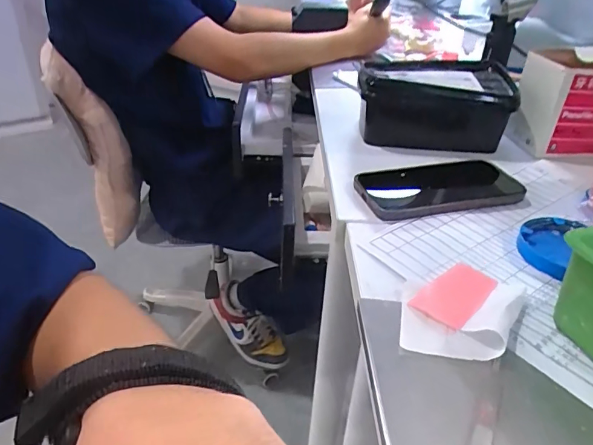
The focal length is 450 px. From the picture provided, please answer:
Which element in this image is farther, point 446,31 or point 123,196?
point 446,31

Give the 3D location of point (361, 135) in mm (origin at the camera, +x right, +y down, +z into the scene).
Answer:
(82, -109, 573)

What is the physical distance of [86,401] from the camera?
5.04 inches

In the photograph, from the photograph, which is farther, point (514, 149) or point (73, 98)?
point (73, 98)

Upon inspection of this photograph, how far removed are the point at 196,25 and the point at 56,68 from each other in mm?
319

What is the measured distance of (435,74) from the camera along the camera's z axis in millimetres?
599

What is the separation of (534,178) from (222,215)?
2.113 feet

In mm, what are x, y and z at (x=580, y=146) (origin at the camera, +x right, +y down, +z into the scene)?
(346, -93, 556)

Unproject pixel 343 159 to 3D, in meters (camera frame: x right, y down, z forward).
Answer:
(0.053, -0.072, 0.521)

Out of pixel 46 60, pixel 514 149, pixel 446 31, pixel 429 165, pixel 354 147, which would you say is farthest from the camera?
pixel 446 31

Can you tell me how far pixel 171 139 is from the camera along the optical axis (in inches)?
34.94

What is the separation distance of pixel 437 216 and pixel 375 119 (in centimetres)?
18.3

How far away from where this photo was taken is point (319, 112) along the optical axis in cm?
65.4

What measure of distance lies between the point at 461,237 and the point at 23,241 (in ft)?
1.11

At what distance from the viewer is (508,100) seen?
0.53m

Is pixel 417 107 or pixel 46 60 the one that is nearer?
pixel 417 107

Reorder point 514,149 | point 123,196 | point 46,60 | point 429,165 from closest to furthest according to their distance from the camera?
point 429,165, point 514,149, point 46,60, point 123,196

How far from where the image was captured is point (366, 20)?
913 millimetres

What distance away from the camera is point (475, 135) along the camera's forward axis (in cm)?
56.3

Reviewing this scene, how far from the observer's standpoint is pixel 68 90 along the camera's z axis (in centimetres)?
82.4

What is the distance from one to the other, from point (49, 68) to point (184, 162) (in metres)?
0.29

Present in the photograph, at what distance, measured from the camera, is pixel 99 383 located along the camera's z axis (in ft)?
0.43

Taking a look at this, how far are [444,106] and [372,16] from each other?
442 mm
